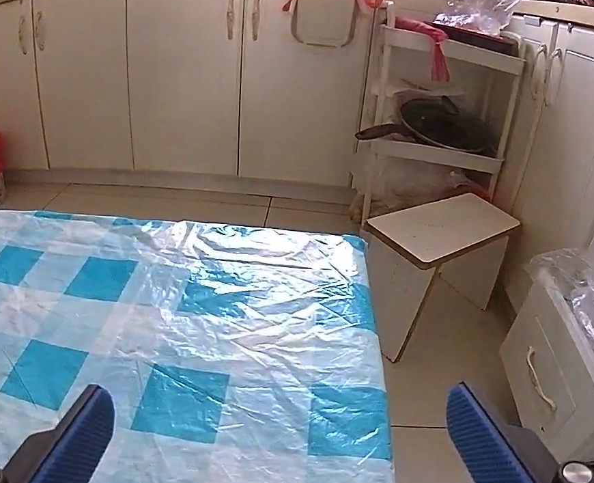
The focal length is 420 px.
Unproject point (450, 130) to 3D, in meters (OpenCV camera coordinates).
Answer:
(0.413, -0.302, 1.056)

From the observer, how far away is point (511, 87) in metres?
0.93

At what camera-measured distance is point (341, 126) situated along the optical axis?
4.108 feet

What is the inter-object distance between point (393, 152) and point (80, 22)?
3.465 feet

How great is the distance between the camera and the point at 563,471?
0.06m

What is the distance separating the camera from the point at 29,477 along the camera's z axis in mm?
63

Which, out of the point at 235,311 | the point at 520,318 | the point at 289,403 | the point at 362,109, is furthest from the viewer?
the point at 362,109

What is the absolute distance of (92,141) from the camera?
4.349 ft

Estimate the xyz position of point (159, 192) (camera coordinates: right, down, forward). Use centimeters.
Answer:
(-47.9, -17.4, 141.2)

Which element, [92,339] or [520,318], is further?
[520,318]

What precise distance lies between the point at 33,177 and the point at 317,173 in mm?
1092

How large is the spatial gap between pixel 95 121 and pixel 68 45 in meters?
0.29

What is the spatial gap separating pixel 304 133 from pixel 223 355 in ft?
3.52

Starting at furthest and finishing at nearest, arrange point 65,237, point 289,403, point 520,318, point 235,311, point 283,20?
point 283,20 → point 520,318 → point 65,237 → point 235,311 → point 289,403

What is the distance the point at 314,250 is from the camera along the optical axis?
406 millimetres

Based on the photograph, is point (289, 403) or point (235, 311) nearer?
point (289, 403)

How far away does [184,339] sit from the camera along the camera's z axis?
300 millimetres

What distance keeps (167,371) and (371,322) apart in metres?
0.16

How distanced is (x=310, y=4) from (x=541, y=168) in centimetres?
68.5

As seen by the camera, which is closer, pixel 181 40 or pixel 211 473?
pixel 211 473

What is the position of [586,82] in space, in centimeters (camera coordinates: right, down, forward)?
(57.0, -32.5, 64.3)

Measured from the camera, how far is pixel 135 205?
1.33 m

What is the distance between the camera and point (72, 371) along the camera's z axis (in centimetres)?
26.1
